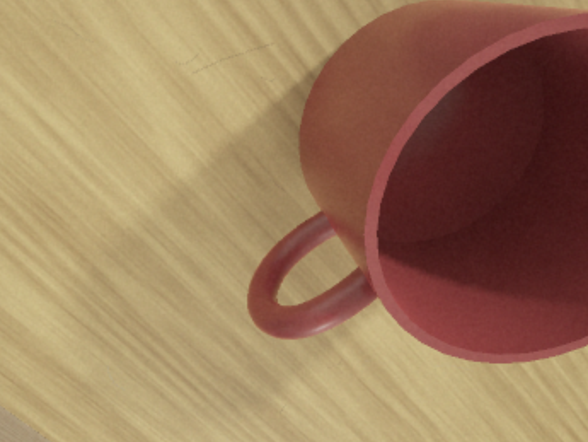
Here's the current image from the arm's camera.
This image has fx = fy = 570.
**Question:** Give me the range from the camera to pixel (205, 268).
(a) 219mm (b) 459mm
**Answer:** a

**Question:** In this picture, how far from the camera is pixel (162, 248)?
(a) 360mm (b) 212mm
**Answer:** b

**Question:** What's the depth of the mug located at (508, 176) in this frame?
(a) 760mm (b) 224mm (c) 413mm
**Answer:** b

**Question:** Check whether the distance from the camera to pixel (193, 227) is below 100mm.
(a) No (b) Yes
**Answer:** a

